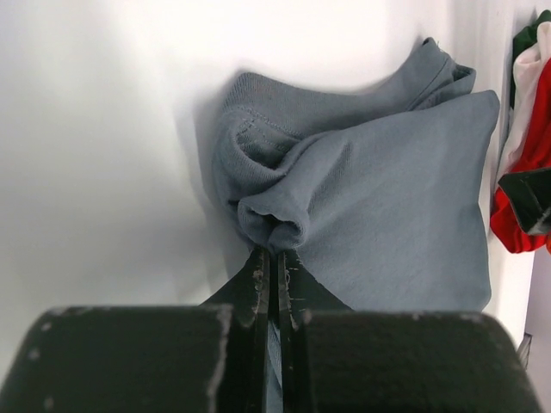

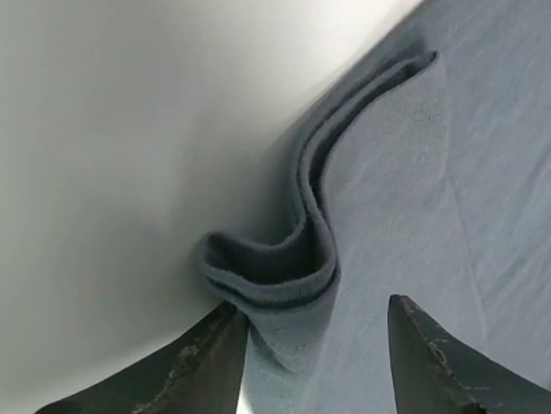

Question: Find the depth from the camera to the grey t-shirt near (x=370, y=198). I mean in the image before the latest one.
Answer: 7.5 inches

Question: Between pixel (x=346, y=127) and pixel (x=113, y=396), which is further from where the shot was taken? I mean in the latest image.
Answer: pixel (x=346, y=127)

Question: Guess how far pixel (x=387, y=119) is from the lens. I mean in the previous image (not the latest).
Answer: 7.5 inches

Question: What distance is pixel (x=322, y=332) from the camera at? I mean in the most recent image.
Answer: 6.5 inches

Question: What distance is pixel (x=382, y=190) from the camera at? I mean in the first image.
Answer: 7.8 inches

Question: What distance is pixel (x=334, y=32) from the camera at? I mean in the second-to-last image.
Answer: 6.7 inches

